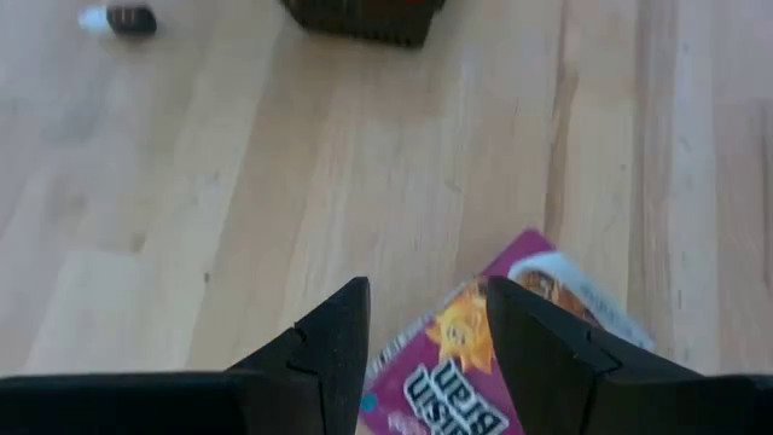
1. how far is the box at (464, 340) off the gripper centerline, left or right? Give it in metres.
0.022 metres to the right, approximately.
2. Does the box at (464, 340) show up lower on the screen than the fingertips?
Yes.
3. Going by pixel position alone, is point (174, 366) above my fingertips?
No.
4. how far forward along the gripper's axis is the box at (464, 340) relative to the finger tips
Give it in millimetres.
About 45 millimetres, forward only.
